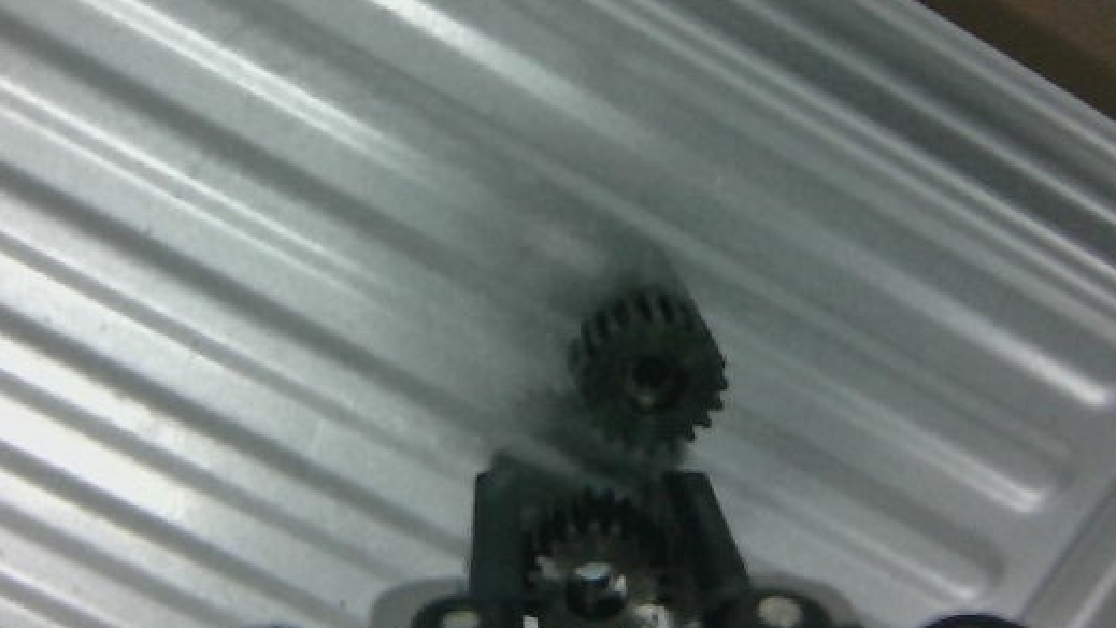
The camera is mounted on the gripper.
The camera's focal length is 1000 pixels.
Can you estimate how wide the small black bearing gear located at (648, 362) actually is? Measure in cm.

2.0

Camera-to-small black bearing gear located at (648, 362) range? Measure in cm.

14.4

